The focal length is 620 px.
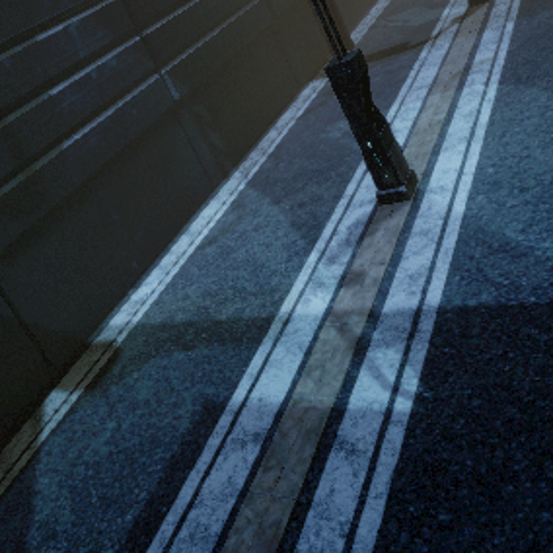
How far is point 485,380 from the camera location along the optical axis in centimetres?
690

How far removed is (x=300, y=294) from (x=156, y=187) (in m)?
4.80

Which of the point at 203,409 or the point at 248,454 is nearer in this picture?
the point at 248,454

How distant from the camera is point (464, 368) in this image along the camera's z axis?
7.13 m

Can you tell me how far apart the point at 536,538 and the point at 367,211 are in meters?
6.06

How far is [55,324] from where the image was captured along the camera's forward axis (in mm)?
10285

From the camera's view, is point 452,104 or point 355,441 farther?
point 452,104

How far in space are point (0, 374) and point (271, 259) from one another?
465 cm

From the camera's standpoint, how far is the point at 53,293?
1028 centimetres

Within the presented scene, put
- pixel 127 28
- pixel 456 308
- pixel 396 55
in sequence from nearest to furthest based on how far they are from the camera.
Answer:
1. pixel 456 308
2. pixel 127 28
3. pixel 396 55

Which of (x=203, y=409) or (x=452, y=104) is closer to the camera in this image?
(x=203, y=409)

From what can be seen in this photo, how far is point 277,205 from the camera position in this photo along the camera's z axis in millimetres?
12366

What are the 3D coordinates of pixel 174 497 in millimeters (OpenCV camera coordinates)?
(-1157, 2311, 7178)

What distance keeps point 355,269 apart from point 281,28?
11487 millimetres

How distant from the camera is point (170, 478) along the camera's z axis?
743 cm

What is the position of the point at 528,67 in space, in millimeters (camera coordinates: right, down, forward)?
(4911, -4226, 12931)

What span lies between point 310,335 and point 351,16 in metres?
17.8

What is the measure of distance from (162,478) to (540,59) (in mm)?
10807

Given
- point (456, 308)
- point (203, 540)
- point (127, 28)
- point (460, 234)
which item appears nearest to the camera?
point (203, 540)

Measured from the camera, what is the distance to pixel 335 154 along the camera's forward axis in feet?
43.6

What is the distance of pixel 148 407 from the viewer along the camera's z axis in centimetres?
864

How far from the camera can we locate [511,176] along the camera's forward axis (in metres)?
9.83

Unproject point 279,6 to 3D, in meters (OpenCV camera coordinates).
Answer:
(0.13, -8.03, 17.80)
